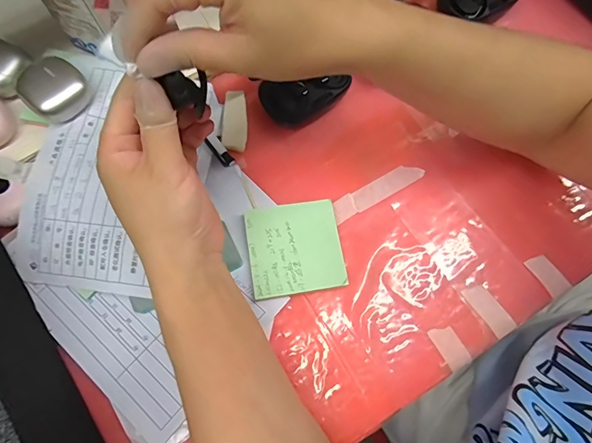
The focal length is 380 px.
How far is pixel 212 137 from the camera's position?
1.154 feet

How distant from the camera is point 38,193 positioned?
0.316 meters

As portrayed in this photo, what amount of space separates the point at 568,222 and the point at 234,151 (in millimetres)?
307

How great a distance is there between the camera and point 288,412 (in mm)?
246

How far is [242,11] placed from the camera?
18.7 cm

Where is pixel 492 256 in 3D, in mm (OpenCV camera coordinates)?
(168, 30, 329)

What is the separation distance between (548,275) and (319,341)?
0.662 ft

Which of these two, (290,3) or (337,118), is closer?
(290,3)

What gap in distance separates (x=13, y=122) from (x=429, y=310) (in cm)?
39.9

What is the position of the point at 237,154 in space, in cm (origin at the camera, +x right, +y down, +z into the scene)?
(-5.5, -6.3, 35.8)

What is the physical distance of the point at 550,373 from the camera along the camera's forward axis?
0.851 ft

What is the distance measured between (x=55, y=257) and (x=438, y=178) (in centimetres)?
33.6

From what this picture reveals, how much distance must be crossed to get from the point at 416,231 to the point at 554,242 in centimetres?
12.1

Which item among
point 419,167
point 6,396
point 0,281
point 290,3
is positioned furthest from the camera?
point 419,167

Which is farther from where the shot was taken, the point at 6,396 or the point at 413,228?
the point at 413,228

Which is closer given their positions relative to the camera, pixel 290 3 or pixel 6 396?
pixel 290 3

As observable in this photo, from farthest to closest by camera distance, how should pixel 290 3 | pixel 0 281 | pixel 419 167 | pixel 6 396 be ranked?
pixel 419 167, pixel 0 281, pixel 6 396, pixel 290 3

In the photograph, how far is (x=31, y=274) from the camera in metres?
0.315

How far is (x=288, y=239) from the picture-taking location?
32.2 cm

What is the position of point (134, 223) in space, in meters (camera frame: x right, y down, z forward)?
(-0.094, 0.001, 0.224)

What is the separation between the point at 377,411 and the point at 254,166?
0.229m

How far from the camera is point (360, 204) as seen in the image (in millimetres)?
344

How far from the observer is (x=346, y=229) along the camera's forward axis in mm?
336
